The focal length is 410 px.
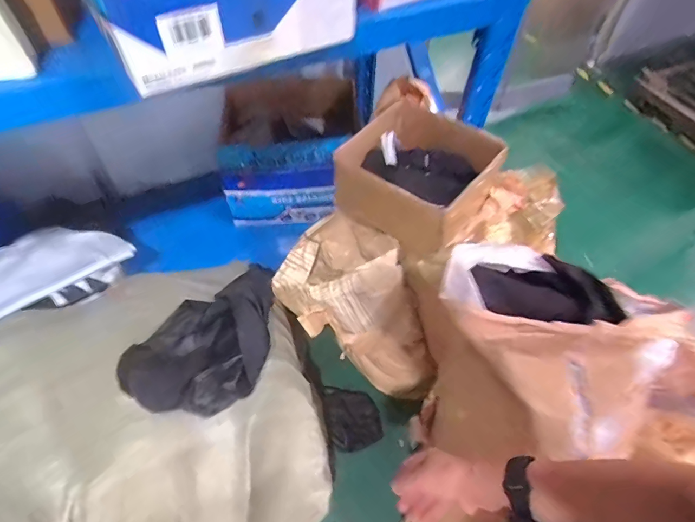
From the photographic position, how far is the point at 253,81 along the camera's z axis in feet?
4.540

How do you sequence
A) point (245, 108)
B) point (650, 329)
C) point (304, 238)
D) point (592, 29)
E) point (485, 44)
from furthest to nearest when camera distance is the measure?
point (592, 29), point (245, 108), point (304, 238), point (485, 44), point (650, 329)

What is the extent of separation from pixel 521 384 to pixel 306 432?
0.478 meters

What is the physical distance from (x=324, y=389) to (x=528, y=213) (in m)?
0.731

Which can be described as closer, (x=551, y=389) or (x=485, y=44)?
(x=551, y=389)

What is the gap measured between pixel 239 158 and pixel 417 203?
593mm

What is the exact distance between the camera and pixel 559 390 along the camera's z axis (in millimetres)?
579

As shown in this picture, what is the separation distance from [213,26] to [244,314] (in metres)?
0.543

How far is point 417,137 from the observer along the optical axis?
1053 mm

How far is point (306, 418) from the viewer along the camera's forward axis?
0.877 metres

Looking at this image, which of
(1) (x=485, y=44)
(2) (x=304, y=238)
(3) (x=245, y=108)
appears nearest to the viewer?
(1) (x=485, y=44)

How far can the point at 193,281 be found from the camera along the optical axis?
1.005 metres

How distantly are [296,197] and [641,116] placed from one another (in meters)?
1.815

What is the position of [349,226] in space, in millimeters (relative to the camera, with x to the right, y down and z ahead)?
(4, -93, 1127)

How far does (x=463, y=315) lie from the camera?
26.87 inches

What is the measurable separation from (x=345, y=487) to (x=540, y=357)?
0.723m

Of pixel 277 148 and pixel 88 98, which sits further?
pixel 277 148

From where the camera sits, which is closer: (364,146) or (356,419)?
(364,146)

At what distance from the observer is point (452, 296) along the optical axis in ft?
2.324

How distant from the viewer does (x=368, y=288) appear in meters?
0.867

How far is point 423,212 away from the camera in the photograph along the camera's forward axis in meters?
0.847

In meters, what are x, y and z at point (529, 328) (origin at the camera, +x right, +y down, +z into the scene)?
(0.270, 0.101, 0.614)

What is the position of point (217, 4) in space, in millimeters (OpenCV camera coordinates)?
(-162, -320, 515)
